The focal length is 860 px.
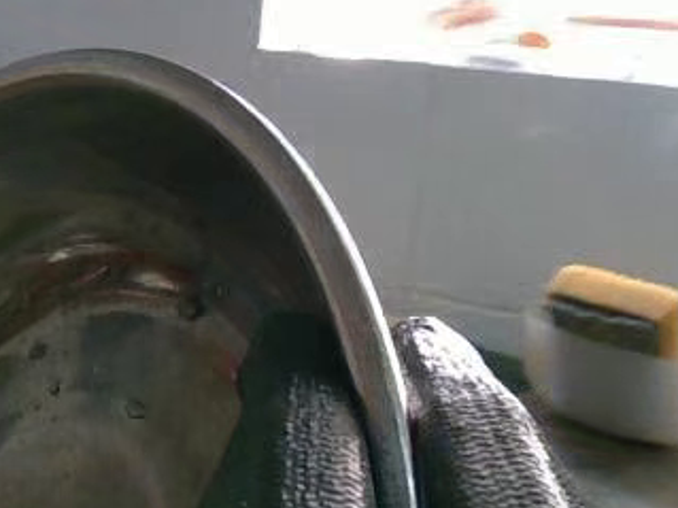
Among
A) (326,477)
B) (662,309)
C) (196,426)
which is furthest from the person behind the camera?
(662,309)

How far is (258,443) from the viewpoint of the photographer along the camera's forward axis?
0.07m

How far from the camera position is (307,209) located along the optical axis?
91 millimetres

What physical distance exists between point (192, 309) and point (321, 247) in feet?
0.22

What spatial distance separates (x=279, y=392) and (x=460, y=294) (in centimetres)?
53.9

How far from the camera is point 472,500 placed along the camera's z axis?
66 millimetres

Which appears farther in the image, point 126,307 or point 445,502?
point 126,307

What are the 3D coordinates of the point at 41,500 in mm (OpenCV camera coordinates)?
(-55, 46, 155)

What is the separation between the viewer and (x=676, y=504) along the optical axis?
409mm

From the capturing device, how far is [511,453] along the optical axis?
0.229 feet

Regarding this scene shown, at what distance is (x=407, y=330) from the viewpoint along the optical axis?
0.09 m

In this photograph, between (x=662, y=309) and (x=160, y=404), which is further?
(x=662, y=309)

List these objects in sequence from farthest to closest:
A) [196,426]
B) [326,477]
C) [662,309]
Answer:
[662,309]
[196,426]
[326,477]

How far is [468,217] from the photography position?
1.966 ft

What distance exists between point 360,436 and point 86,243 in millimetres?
103

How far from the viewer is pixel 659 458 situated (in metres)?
0.46

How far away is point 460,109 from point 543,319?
7.01 inches

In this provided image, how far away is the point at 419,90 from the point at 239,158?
1.702 ft

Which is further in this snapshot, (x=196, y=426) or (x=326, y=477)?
(x=196, y=426)

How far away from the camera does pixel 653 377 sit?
44.9 centimetres

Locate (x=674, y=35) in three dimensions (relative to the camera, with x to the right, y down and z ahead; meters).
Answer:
(0.272, -0.177, 0.723)

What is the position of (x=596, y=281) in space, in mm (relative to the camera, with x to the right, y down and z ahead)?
(134, 15, 460)
